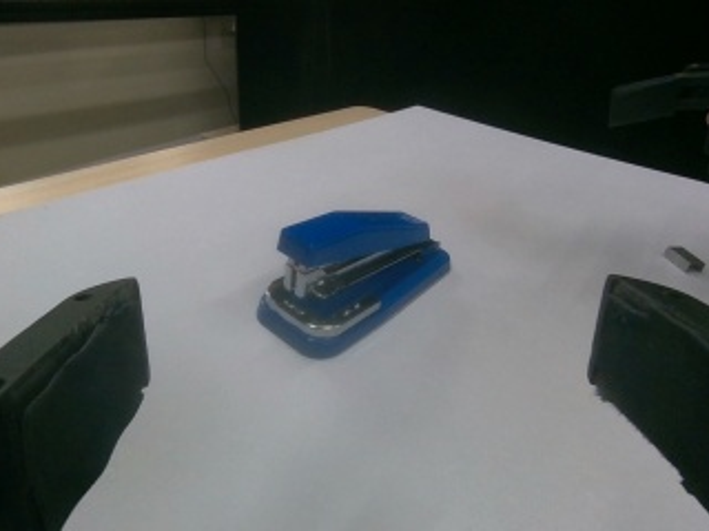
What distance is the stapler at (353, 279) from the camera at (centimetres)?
approximately 26.9cm
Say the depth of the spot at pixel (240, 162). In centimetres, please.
approximately 46.0cm
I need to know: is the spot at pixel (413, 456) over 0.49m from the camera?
no
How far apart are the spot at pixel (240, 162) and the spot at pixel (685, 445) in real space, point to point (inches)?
approximately 17.2in
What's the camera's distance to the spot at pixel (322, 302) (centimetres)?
approximately 25.8cm
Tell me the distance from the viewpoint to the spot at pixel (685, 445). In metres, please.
approximately 0.074m
